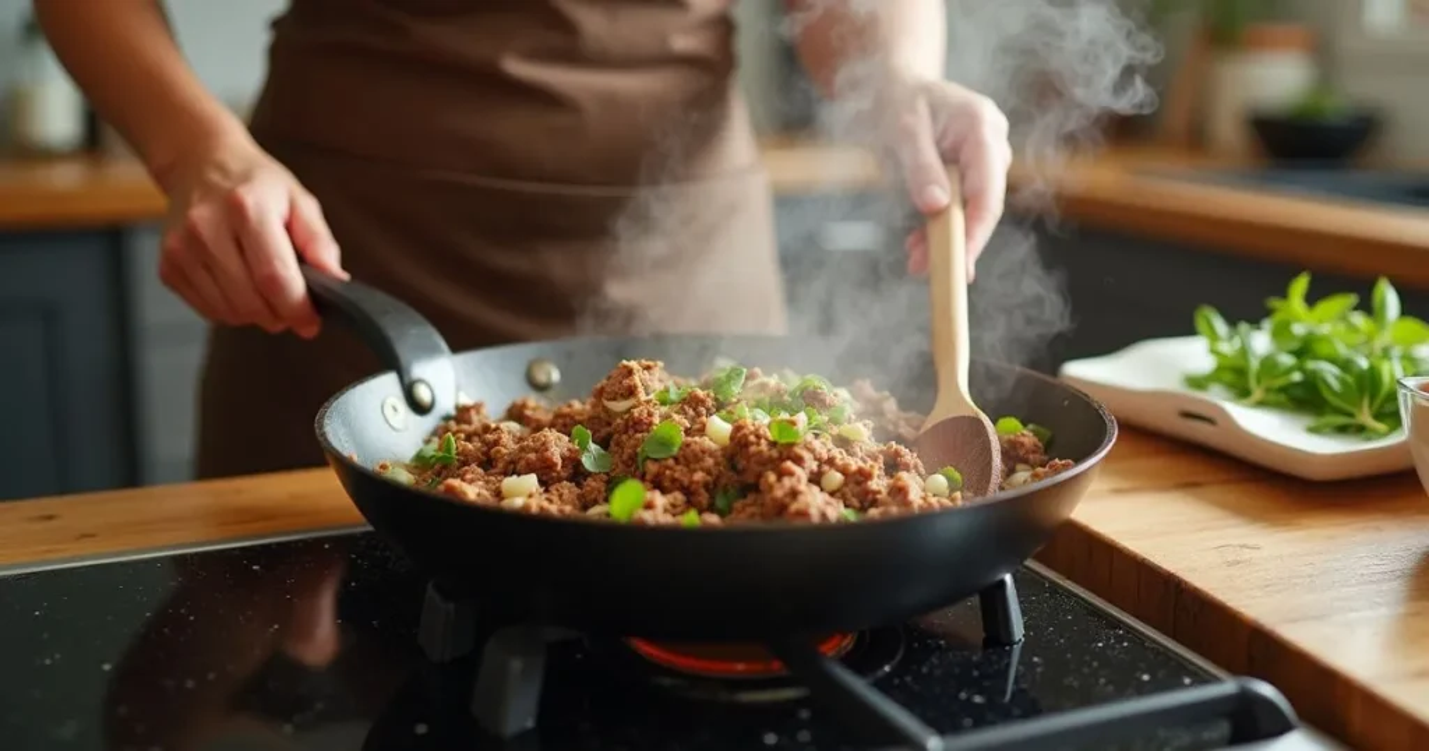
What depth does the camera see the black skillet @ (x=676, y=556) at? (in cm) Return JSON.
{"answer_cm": 78.0}
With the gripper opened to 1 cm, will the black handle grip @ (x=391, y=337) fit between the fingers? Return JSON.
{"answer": false}
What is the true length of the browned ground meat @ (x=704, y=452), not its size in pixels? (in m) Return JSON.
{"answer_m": 0.274}
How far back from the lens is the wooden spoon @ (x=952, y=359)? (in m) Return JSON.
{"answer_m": 1.000}
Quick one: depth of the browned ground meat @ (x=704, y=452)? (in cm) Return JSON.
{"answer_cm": 88.0}
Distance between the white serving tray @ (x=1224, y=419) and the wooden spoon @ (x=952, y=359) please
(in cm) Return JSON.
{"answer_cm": 15.6}
